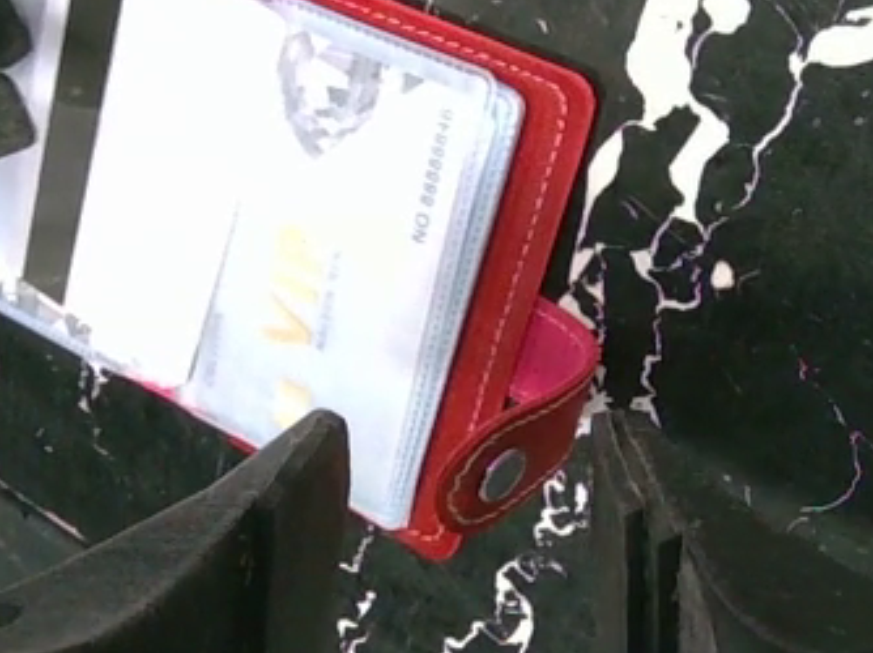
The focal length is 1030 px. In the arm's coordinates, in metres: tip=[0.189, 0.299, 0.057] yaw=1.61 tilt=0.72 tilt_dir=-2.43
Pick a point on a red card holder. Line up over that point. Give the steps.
Red card holder: pixel (529, 356)
Spot straight below the gripper: (565, 353)
Offset right in the image ≈ -0.009 m
Offset up in the image ≈ -0.003 m
Image right, in the arm's axes = (cos(yaw), sin(yaw)) = (cos(1.61), sin(1.61)) = (-0.039, 0.999)
Image up, in the arm's axes = (-sin(yaw), cos(yaw)) = (-0.999, -0.039)
Move = offset right * image right + offset up * image up = -0.009 * (-0.039, 0.999) + (-0.003) * (-0.999, -0.039) = (0.003, -0.009) m
New position = tip + move = (0.189, 0.299) + (0.003, -0.009) = (0.192, 0.290) m
Distance to move = sqrt(0.003^2 + (-0.009)^2) = 0.009 m
Already lined up (within 0.02 m)? 0.009 < 0.02, so yes
